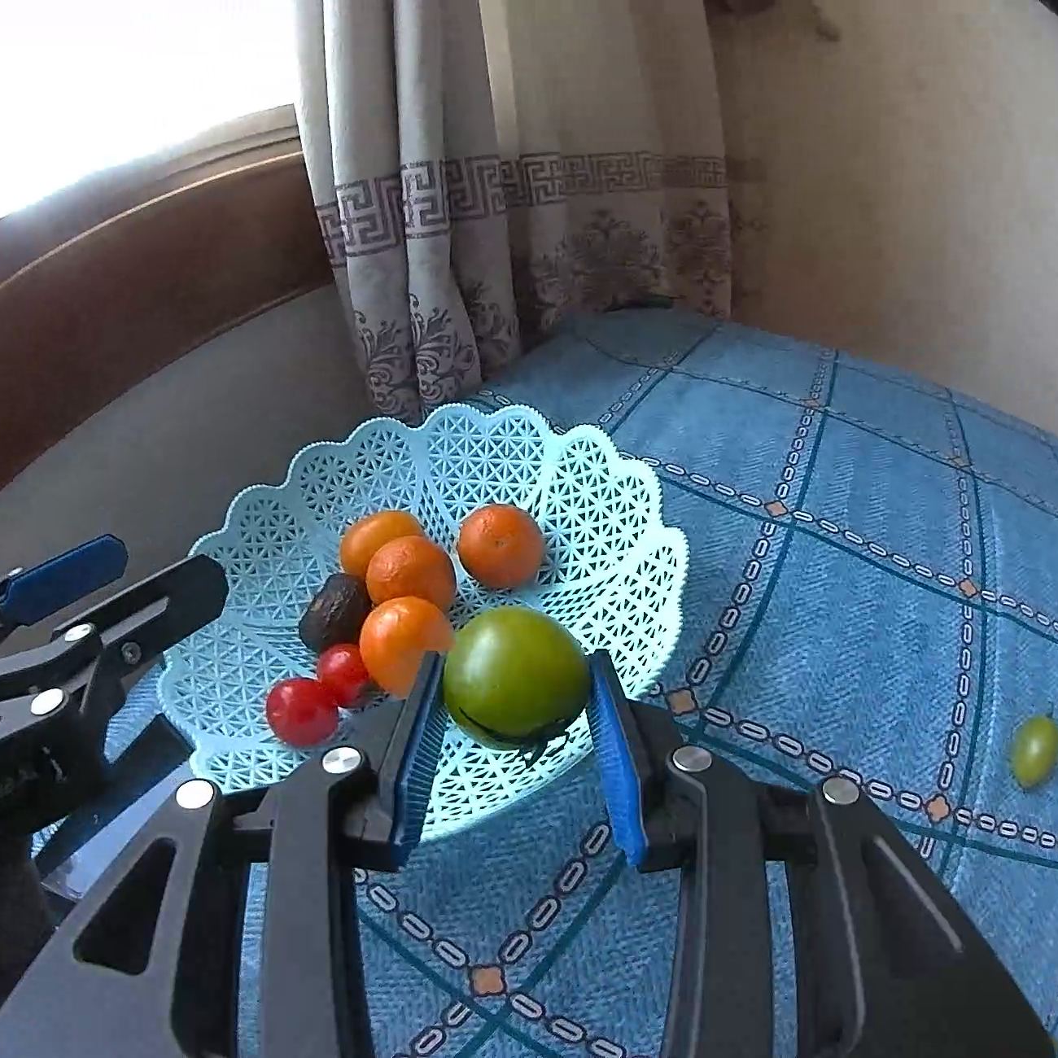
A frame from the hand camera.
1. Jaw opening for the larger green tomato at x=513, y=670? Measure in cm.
3 cm wide.
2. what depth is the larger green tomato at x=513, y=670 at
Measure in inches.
4 in.
